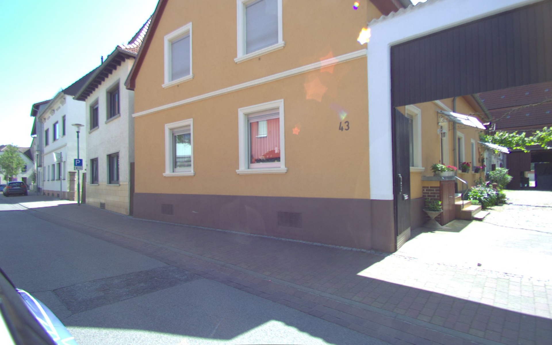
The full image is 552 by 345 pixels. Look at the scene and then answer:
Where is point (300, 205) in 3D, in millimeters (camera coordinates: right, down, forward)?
(670, 772, 6708)

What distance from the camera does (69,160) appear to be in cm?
2242

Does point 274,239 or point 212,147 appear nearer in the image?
point 274,239

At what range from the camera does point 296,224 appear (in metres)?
6.69

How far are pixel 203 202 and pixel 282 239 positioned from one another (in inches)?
118

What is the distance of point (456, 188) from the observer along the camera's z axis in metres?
9.17

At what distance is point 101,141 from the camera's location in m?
15.2

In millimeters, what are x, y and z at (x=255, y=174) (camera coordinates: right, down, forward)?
(-475, 93, 8234)

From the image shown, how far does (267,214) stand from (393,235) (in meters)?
3.03

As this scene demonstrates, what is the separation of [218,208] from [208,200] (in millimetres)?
498

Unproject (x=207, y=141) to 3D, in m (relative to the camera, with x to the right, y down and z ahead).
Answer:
(-1.97, -0.89, 8.77)

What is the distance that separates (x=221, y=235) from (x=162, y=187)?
334cm

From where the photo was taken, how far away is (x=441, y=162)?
9.94 m

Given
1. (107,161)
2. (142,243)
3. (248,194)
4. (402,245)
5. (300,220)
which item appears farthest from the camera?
(107,161)

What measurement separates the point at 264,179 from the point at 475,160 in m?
13.9

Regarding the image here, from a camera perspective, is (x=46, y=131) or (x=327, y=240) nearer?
(x=327, y=240)

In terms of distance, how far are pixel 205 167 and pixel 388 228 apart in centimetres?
548

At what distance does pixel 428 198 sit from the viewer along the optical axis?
818 cm

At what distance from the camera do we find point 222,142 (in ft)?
27.6

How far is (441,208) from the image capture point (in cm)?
801

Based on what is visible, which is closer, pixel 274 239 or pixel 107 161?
pixel 274 239

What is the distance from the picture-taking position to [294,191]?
6.84 metres

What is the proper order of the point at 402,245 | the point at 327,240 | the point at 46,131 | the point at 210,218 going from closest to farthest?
the point at 402,245, the point at 327,240, the point at 210,218, the point at 46,131
